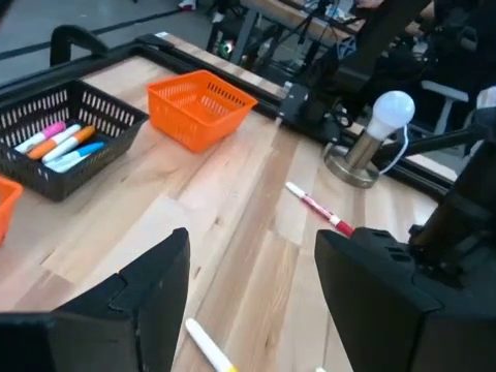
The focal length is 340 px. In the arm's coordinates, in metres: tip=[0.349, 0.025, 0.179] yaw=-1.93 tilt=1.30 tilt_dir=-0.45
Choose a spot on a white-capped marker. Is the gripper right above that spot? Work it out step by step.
White-capped marker: at (194, 329)
Where the gripper would land: below the image
Offset right in the image ≈ 0.016 m
Offset up in the image ≈ 0.077 m
Image right, in the arm's axes = (cos(yaw), sin(yaw)) = (cos(-1.93), sin(-1.93)) = (-0.352, -0.936)
Image up, in the arm's axes = (-sin(yaw), cos(yaw)) = (0.936, -0.352)
Move = offset right × image right + offset up × image up = 0.016 × (-0.352, -0.936) + 0.077 × (0.936, -0.352) = (0.066, -0.042) m
New position = tip + move = (0.349, 0.025) + (0.066, -0.042) = (0.415, -0.017) m
Distance to move = √(0.066² + (-0.042)²) = 0.078 m
Lined up (within 0.02 m)? 0.078 ≥ 0.02, so no
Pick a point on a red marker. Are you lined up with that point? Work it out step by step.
Red marker: at (292, 187)
Where the gripper would land: below the image
Offset right in the image ≈ 0.141 m
Offset up in the image ≈ 0.315 m
Image right, in the arm's axes = (cos(yaw), sin(yaw)) = (cos(-1.93), sin(-1.93)) = (-0.352, -0.936)
Image up, in the arm's axes = (-sin(yaw), cos(yaw)) = (0.936, -0.352)
Move = offset right × image right + offset up × image up = 0.141 × (-0.352, -0.936) + 0.315 × (0.936, -0.352) = (0.245, -0.243) m
New position = tip + move = (0.349, 0.025) + (0.245, -0.243) = (0.594, -0.218) m
Distance to move = √(0.245² + (-0.243)²) = 0.345 m
Lined up (within 0.02 m)? 0.345 ≥ 0.02, so no
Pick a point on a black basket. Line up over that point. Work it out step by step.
Black basket: at (72, 102)
Where the gripper would land: below the image
Offset right in the image ≈ -0.170 m
Offset up in the image ≈ 0.326 m
Image right, in the arm's axes = (cos(yaw), sin(yaw)) = (cos(-1.93), sin(-1.93)) = (-0.352, -0.936)
Image up, in the arm's axes = (-sin(yaw), cos(yaw)) = (0.936, -0.352)
Move = offset right × image right + offset up × image up = -0.170 × (-0.352, -0.936) + 0.326 × (0.936, -0.352) = (0.365, 0.044) m
New position = tip + move = (0.349, 0.025) + (0.365, 0.044) = (0.714, 0.069) m
Distance to move = √(0.365² + 0.044²) = 0.368 m
Lined up to begin with (within 0.02 m)? 0.368 ≥ 0.02, so no
